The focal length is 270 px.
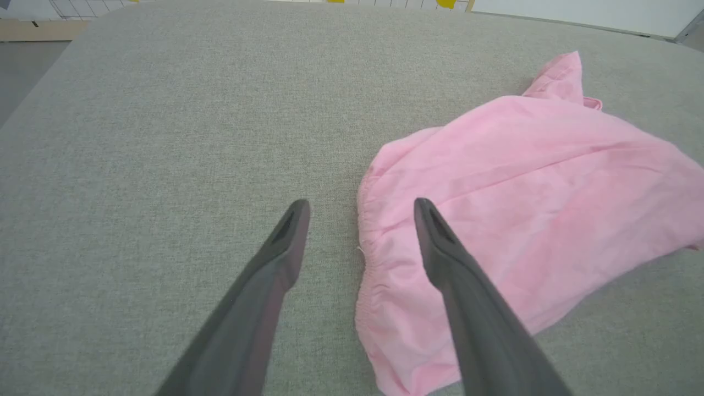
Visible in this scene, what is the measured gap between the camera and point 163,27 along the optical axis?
288mm

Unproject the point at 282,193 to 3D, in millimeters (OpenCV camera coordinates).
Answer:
(-46, 4, 190)

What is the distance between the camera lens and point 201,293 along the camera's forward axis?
157 mm

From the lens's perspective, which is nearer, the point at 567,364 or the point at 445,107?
the point at 567,364

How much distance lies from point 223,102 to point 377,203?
16.0 centimetres

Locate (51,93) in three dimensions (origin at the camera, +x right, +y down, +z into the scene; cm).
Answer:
(-27.0, -8.6, 23.3)

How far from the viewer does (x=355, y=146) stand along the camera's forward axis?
0.704ft

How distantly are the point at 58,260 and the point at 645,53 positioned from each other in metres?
0.738

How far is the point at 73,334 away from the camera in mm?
140

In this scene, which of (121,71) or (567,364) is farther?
(121,71)

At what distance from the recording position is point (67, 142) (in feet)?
0.665

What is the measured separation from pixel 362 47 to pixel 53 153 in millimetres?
285

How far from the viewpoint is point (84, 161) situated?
0.193 metres

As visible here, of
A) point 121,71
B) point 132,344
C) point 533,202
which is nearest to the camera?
point 132,344

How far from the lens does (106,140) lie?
0.204m

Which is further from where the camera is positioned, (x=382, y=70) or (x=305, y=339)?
(x=382, y=70)

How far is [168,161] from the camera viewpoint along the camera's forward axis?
0.197 m

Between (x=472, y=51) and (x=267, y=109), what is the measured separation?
24.9cm

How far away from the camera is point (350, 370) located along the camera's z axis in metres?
0.149

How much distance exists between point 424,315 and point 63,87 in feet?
1.155

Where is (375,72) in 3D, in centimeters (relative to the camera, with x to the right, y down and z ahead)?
(2.6, -11.4, 26.7)

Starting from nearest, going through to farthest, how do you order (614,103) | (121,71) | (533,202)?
(533,202) < (121,71) < (614,103)
